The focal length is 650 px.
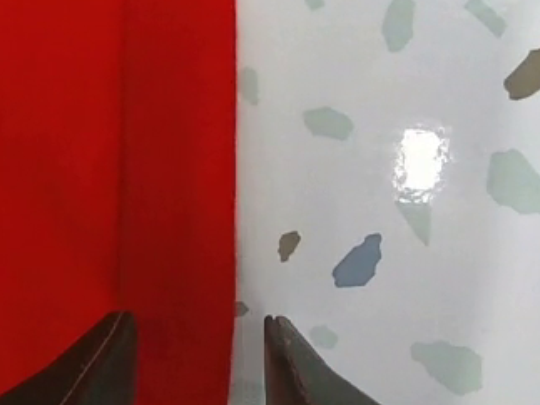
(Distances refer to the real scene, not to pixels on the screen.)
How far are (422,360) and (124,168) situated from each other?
0.293 feet

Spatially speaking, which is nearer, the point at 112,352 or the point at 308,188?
the point at 112,352

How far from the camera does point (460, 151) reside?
15.3 centimetres

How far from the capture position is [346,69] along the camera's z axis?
14.7cm

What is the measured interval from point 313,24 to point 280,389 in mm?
79

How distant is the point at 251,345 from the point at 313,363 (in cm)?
6.0

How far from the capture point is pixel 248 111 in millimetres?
149

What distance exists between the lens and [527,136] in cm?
15.2

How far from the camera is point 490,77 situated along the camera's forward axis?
0.485 ft

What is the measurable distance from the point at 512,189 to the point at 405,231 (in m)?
0.026

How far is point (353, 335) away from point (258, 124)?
2.32 inches

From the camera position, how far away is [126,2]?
140 mm

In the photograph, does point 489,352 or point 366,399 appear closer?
point 366,399

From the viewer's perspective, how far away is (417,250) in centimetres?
16.0

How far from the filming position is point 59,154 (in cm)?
14.9

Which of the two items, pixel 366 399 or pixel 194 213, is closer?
pixel 366 399

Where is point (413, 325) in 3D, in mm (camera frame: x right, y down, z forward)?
(36, 31, 166)

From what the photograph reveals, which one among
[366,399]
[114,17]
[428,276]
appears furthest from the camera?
[428,276]

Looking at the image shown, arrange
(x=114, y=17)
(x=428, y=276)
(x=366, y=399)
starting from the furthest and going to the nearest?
(x=428, y=276)
(x=114, y=17)
(x=366, y=399)

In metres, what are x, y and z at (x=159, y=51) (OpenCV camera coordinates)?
(-0.024, -0.033, 0.143)

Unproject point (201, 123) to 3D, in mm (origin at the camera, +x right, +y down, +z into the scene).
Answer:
(-16, -18, 147)

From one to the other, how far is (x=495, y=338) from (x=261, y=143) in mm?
78

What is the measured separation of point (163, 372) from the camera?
16.6 centimetres
